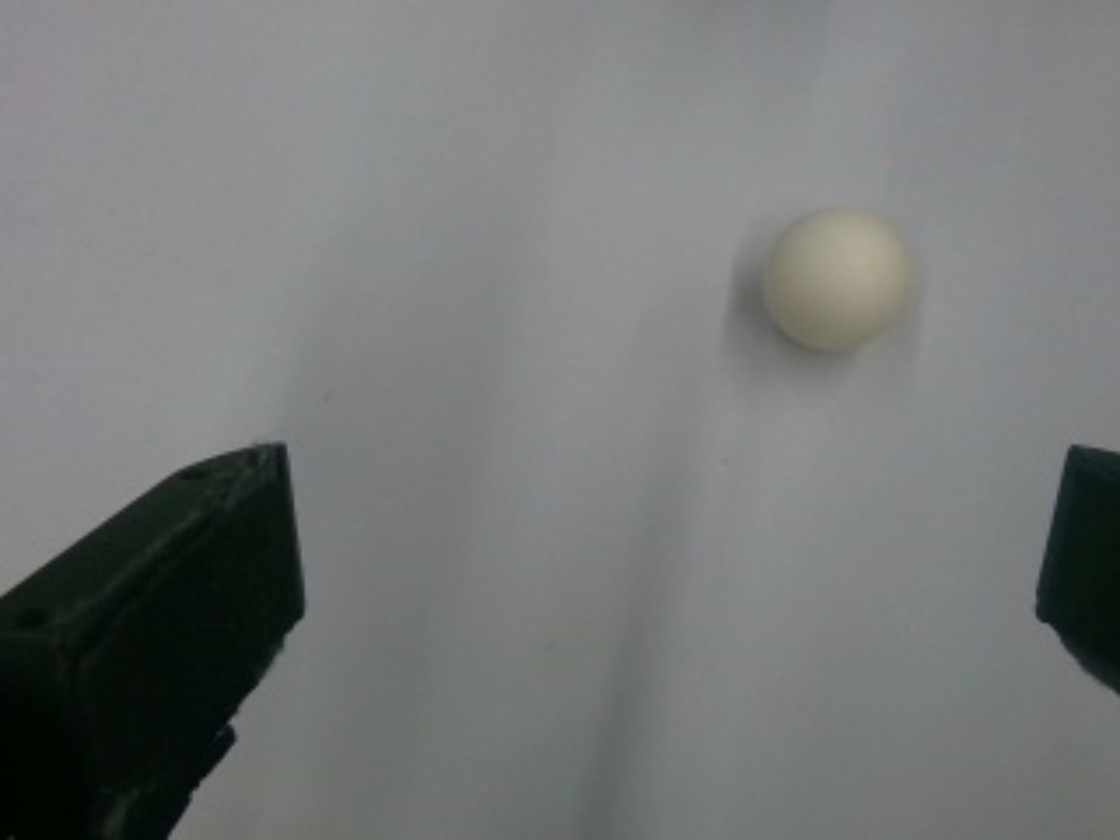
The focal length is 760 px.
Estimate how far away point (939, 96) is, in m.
0.252
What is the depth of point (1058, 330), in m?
0.229
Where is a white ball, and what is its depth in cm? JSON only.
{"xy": [834, 288], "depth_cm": 20.0}
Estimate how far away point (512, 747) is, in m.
0.216
